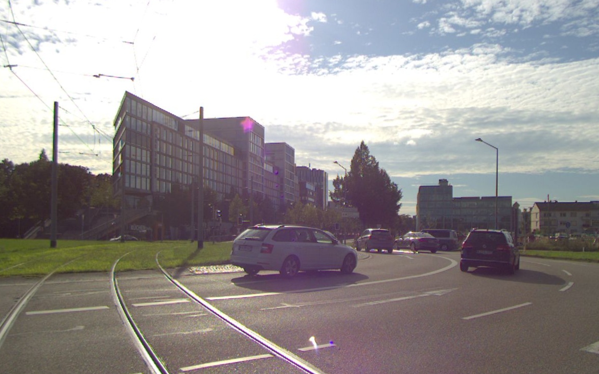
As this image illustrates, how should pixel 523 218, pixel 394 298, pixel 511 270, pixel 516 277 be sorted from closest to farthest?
pixel 394 298 → pixel 516 277 → pixel 511 270 → pixel 523 218

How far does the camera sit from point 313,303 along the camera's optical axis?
915 centimetres

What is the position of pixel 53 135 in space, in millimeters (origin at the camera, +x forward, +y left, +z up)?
(30559, 14966, 2990)

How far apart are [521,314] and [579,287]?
4.99m

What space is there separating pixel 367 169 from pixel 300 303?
6632cm

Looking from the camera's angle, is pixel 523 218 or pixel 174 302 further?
pixel 523 218

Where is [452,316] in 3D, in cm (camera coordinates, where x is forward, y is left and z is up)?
(807, -247, -200)

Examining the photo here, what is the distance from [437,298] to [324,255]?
5.64m

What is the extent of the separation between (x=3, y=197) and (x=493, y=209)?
59.9 m

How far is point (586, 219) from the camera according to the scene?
32474 millimetres

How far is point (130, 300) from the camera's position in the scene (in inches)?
350

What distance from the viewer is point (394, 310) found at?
849cm

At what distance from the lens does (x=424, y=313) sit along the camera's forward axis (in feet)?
26.6

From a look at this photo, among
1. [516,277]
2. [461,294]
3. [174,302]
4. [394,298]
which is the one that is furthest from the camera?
[516,277]

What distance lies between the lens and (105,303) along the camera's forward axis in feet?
28.5

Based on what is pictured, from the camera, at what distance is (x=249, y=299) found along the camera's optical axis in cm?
928

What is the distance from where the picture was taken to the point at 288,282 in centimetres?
1202

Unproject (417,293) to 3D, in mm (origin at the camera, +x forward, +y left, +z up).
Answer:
(10692, -2513, -2181)

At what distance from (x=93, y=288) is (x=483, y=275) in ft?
35.2

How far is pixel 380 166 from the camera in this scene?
245ft

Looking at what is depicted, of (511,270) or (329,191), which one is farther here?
(329,191)

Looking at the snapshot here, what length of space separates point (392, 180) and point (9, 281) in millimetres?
68443

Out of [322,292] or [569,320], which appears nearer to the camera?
[569,320]
